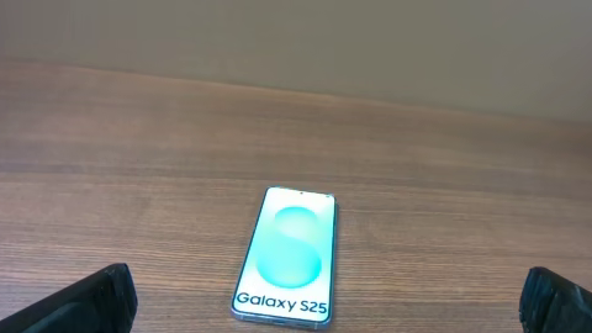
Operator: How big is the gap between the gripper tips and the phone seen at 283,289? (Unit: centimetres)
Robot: 21.0
